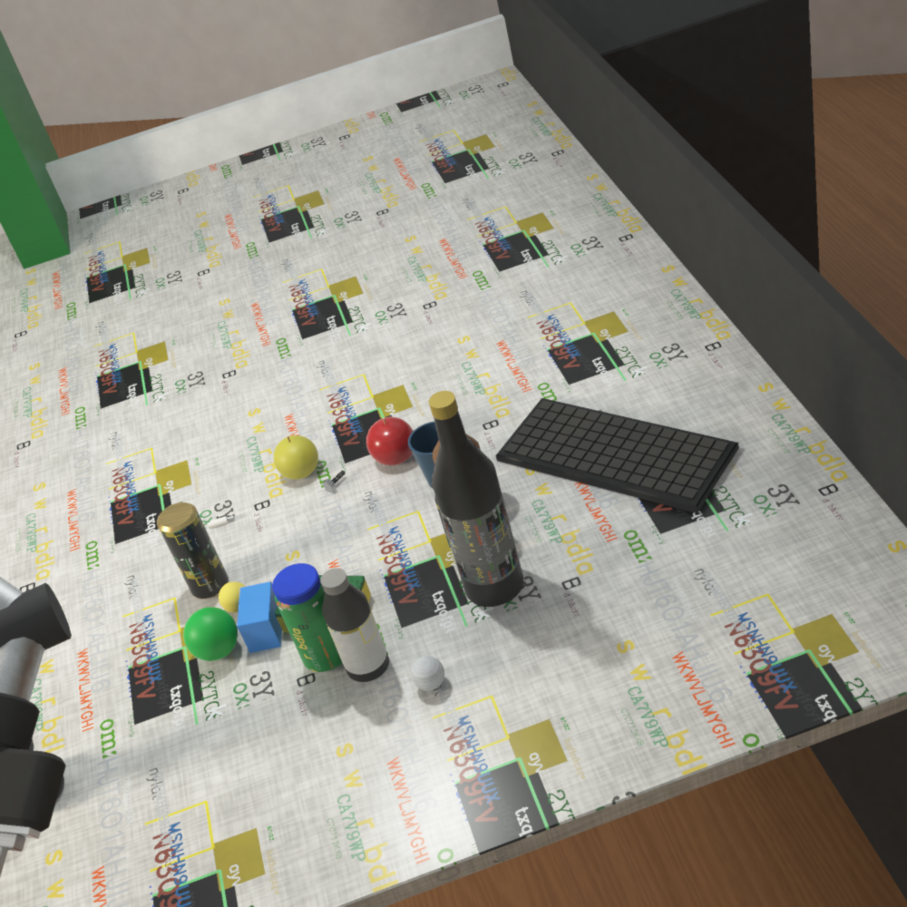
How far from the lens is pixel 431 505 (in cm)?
177.1

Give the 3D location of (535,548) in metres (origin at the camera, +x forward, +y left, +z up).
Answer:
(1.668, -0.105, -0.121)

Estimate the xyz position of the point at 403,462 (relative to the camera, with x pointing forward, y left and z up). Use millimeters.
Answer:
(1837, 71, -12)

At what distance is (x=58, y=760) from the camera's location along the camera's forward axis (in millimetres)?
1091

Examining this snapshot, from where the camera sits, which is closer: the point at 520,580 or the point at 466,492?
the point at 466,492

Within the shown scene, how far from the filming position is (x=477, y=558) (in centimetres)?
155.3

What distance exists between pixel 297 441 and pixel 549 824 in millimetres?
706

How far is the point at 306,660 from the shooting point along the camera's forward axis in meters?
1.574

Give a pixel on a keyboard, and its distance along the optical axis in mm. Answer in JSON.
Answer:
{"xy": [619, 453], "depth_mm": 1742}

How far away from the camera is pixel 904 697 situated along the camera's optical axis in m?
1.392

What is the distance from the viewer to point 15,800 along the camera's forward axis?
106.8 centimetres

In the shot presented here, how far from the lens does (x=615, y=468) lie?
1725 millimetres

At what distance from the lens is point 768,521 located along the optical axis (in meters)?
1.617

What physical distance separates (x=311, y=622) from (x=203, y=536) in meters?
0.233

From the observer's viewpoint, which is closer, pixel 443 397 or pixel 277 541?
pixel 443 397

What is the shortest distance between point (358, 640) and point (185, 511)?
30.8 centimetres

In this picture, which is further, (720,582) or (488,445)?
(488,445)

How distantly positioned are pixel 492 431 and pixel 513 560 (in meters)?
0.319

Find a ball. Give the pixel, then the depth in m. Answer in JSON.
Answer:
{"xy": [230, 596], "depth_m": 1.670}
